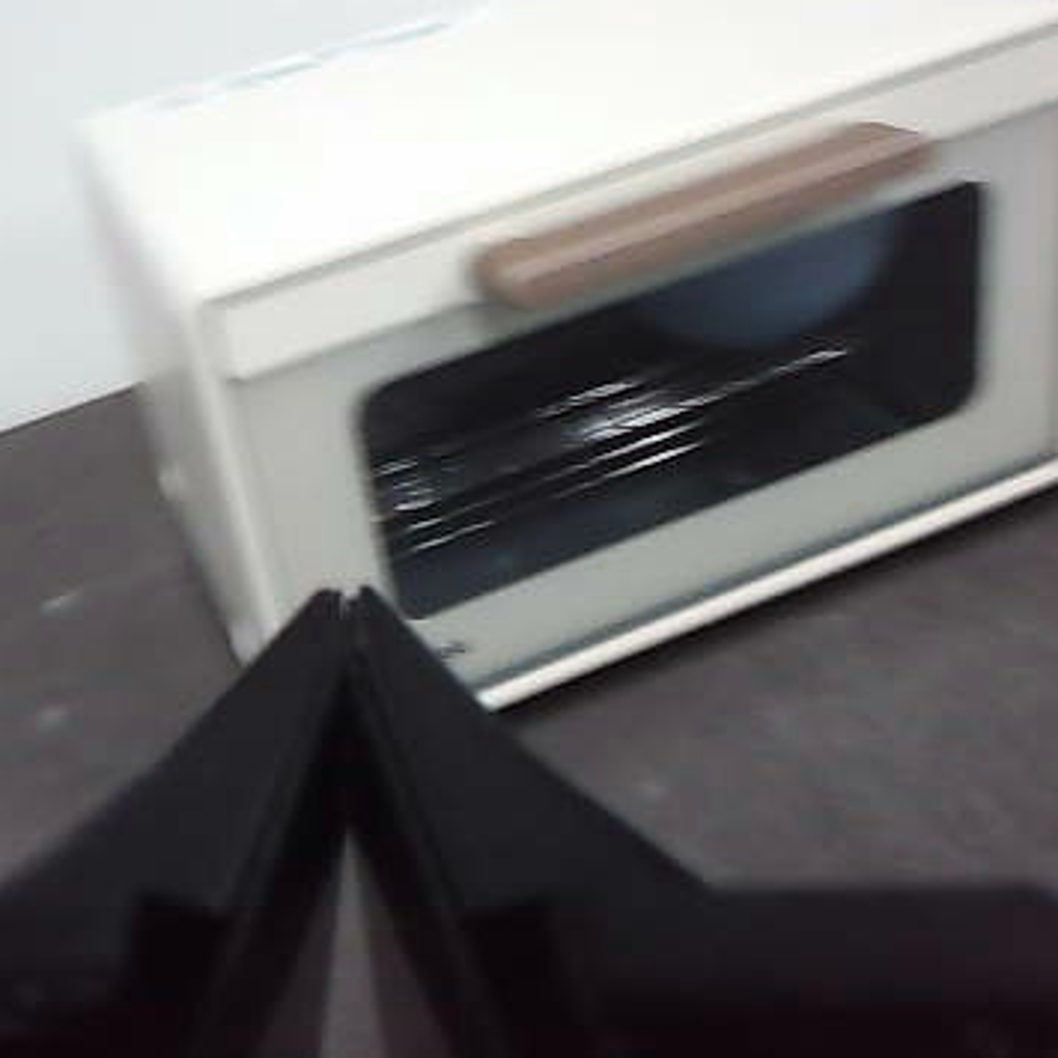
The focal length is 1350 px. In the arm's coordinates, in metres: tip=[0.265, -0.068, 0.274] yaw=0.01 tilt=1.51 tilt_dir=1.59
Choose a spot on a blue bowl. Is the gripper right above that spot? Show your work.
Blue bowl: pixel (767, 275)
Going straight down, the gripper lands: below the image
Error right in the image ≈ 0.116 m
Error up in the image ≈ 0.300 m
Image right, in the arm's axes = (cos(yaw), sin(yaw)) = (cos(0.01), sin(0.01)) = (1.000, 0.010)
Image up, in the arm's axes = (-sin(yaw), cos(yaw)) = (-0.010, 1.000)
Move = error right × image right + error up × image up = 0.116 × (1.000, 0.010) + 0.300 × (-0.010, 1.000) = (0.113, 0.301) m
Goal = tip + move = (0.265, -0.068) + (0.113, 0.301) = (0.378, 0.233) m
Distance to move = √(0.113² + 0.301²) = 0.322 m
Lined up (within 0.02 m)? 0.322 ≥ 0.02, so no
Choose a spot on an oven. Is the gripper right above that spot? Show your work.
Oven: pixel (651, 239)
Going straight down, the gripper lands: below the image
Error right in the image ≈ 0.074 m
Error up in the image ≈ 0.251 m
Image right, in the arm's axes = (cos(yaw), sin(yaw)) = (cos(0.01), sin(0.01)) = (1.000, 0.010)
Image up, in the arm's axes = (-sin(yaw), cos(yaw)) = (-0.010, 1.000)
Move = error right × image right + error up × image up = 0.074 × (1.000, 0.010) + 0.251 × (-0.010, 1.000) = (0.071, 0.252) m
Goal = tip + move = (0.265, -0.068) + (0.071, 0.252) = (0.336, 0.184) m
Distance to move = √(0.071² + 0.252²) = 0.262 m
Lined up (within 0.02 m)? 0.262 ≥ 0.02, so no
